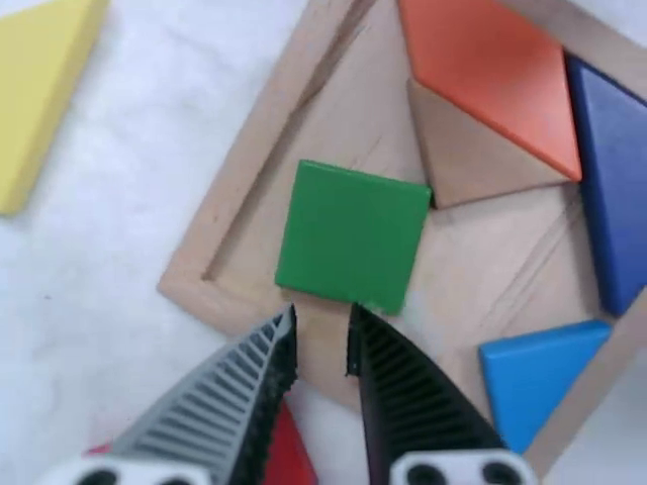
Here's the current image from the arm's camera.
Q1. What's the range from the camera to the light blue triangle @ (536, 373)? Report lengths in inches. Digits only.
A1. 4.9

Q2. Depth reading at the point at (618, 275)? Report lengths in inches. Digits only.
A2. 4.7

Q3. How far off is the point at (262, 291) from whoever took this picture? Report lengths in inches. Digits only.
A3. 5.3

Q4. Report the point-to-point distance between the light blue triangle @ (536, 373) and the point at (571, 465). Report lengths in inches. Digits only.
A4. 1.4

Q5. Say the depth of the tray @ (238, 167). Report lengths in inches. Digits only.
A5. 4.9

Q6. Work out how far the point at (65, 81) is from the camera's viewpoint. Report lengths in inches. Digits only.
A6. 4.8

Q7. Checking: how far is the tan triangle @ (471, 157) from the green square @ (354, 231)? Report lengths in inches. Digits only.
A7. 1.4

